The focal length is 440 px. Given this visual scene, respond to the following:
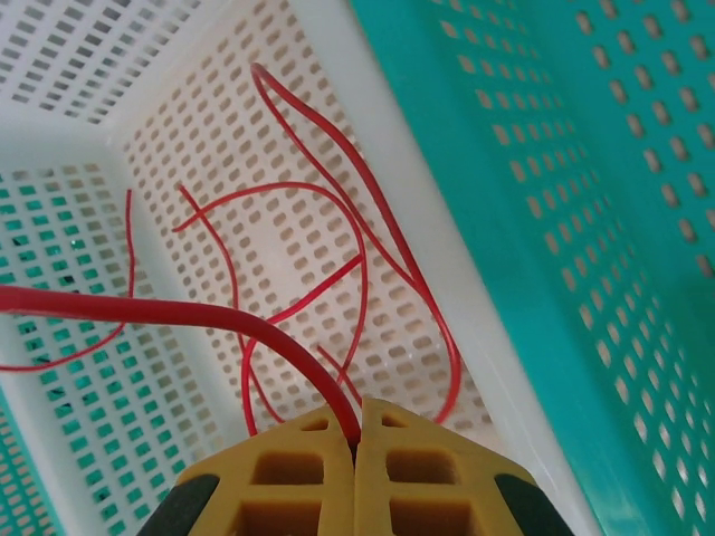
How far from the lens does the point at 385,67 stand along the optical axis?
4.21 inches

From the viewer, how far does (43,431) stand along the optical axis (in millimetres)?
242

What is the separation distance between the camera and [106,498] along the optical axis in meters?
0.25

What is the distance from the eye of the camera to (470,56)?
11.9 cm

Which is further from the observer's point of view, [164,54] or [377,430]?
[164,54]

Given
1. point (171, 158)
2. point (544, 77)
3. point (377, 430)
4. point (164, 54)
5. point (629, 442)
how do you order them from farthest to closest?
point (171, 158) → point (164, 54) → point (544, 77) → point (629, 442) → point (377, 430)

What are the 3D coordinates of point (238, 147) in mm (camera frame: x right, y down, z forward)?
(-69, -69, 259)

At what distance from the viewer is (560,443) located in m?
0.10

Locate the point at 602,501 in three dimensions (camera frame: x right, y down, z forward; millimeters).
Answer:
(58, 56, 103)

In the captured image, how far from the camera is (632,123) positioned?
170 mm

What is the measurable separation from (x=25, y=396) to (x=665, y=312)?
31.6 centimetres

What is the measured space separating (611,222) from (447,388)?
0.11 meters

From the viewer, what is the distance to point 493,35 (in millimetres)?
141

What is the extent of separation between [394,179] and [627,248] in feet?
0.34

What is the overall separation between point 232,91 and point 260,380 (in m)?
0.18

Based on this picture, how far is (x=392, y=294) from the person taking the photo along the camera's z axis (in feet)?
0.75

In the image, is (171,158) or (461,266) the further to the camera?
(171,158)

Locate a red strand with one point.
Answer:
[169,312]
